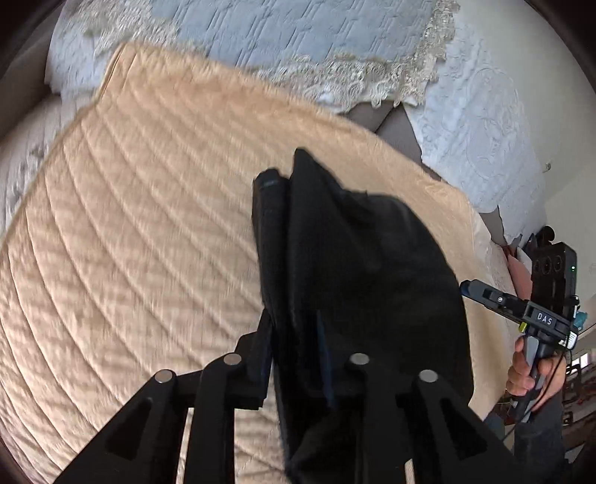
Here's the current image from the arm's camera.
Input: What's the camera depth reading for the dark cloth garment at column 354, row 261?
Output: 16.3 cm
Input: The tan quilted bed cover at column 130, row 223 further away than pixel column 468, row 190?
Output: no
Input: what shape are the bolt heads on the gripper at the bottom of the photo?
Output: they look round.
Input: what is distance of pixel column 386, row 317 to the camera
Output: 15.7 cm
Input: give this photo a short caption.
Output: a hand-held gripper handles a folded black cloth on a quilted cover.
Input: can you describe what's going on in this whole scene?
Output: a gripper at the bottom of the view is at a folded piece of black fabric lying on a tan quilted cover. behind it are pale blue and white covers, one with a lacy edge. on the right, someone's hand holds another gripper-like device marked "das".
